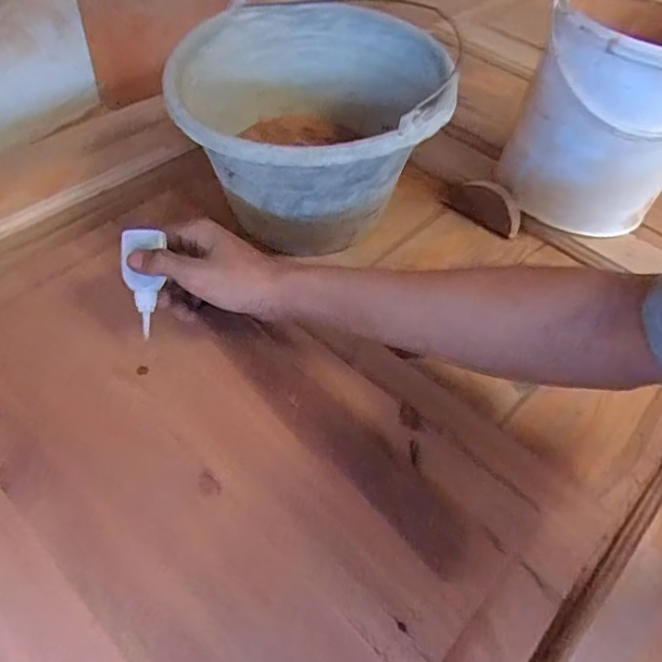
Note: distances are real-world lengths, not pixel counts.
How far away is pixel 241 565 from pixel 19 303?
1.006 feet

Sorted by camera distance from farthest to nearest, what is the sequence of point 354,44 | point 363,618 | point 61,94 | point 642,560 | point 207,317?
point 61,94 → point 354,44 → point 207,317 → point 642,560 → point 363,618

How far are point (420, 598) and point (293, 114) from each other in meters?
0.49

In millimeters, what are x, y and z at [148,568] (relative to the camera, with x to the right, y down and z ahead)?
(-118, 155, 348)

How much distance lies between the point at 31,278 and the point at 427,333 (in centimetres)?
36.2

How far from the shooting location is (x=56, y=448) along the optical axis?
15.51 inches

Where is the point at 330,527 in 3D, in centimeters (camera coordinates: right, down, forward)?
(-0.1, 13.5, 37.2)

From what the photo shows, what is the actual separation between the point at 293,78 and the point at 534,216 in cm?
30.2

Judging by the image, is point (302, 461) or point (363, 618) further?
point (302, 461)

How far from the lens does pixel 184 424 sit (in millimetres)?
415

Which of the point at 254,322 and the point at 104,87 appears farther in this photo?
the point at 104,87

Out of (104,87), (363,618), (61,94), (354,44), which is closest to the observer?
(363,618)

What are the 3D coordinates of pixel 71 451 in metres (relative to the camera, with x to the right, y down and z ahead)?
(-0.190, 0.089, 0.394)

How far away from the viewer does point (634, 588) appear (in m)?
0.37

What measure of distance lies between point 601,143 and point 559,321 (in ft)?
0.86

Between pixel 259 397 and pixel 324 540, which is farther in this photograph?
pixel 259 397

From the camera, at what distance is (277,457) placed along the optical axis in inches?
15.82

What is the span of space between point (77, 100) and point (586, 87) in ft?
2.31

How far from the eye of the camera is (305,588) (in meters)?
0.35

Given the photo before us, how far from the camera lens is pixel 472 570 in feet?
1.19

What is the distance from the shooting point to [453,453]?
41.7 cm

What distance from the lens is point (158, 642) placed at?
1.056ft

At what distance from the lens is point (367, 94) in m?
0.59
